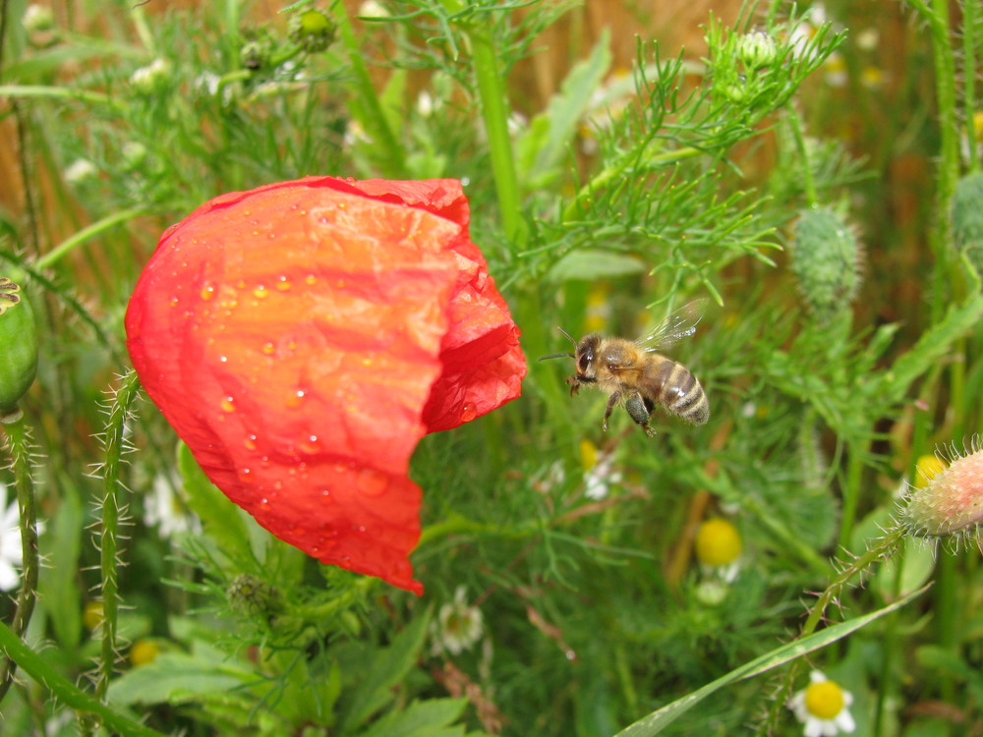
- the green stem at (113,523) → the red poppy flower at (323,354) length: 3.5 cm
- the point at (803,256) → the point at (288,270) length: 7.8 cm
- the point at (286,447) → the point at (324,404) length: 0.6 cm
- the red poppy flower at (323,354) z distance from camera: 12.7 cm
- the green stem at (113,523) distance from viewpoint: 14.5 cm
